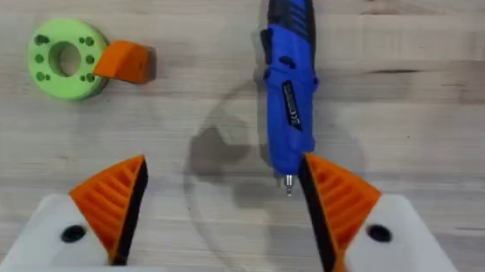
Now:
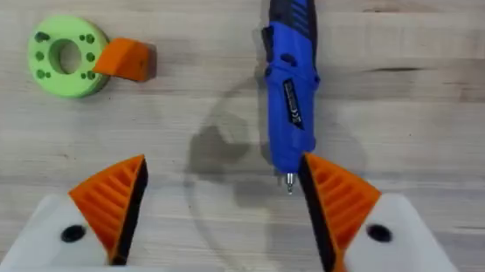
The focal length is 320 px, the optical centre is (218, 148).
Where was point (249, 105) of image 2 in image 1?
[248, 106]
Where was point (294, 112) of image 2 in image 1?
[293, 114]
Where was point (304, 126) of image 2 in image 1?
[303, 128]
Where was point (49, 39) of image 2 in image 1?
[49, 42]
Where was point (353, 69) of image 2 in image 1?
[351, 71]
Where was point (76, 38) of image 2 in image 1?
[76, 41]
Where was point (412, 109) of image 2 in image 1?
[411, 111]
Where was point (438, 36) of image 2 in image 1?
[436, 38]
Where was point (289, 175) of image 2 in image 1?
[288, 177]
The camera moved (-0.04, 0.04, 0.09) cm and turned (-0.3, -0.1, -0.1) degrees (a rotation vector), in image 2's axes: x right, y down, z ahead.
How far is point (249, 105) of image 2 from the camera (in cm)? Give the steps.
Match in image 1: (248, 106)
Lens distortion: small
With the camera's turn undone = (248, 106) rotated by (0.3, 0.1, 0.1) degrees = (249, 104)
Parallax in y = 104 - 105 = -1 px, too small to triangulate
Depth by eye ≈ 35.7 cm
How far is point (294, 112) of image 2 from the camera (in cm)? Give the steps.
Match in image 1: (293, 114)
Lens distortion: small
With the camera's turn undone = (293, 114) rotated by (0.3, 0.1, 0.1) degrees = (294, 112)
Parallax in x = 294 - 294 = 0 px, too small to triangulate
Depth by eye ≈ 31.1 cm
